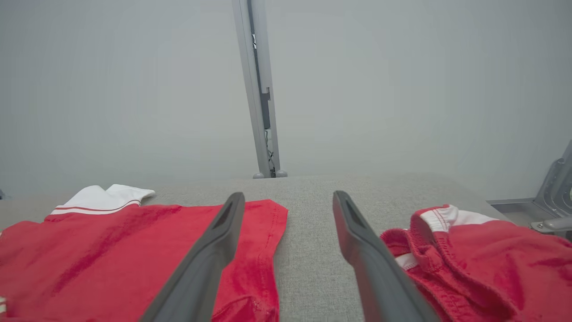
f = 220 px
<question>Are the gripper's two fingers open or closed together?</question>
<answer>The fingers are open, with a gap between them.</answer>
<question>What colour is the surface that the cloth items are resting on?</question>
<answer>The surface is grey.</answer>
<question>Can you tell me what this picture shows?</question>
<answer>Two red and white cloth items lie on a flat surface on either side of a gripper's dark fingers, with a pale wall and a metal post behind.</answer>
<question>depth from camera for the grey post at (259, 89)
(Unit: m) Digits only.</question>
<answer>0.635</answer>
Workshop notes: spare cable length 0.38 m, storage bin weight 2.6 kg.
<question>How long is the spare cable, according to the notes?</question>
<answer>The spare cable is 0.38 m long.</answer>
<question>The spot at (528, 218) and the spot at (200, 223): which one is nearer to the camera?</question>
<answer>spot at (200, 223)</answer>
